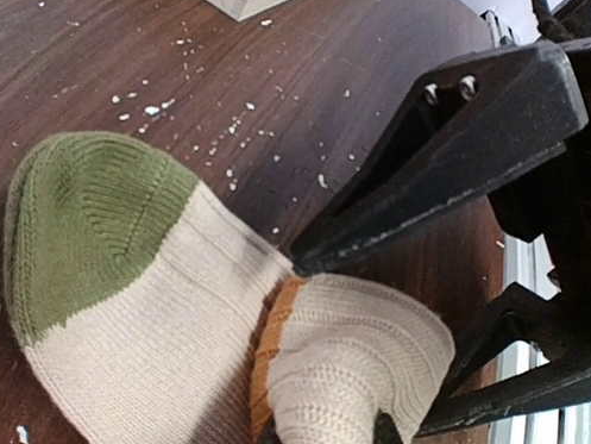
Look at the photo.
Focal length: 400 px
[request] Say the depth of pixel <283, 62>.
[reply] 19.8 cm
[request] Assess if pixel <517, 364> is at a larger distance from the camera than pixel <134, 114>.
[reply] yes
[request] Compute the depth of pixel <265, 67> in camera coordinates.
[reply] 18.9 cm
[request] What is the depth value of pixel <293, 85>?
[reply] 19.1 cm
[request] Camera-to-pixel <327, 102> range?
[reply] 19.5 cm
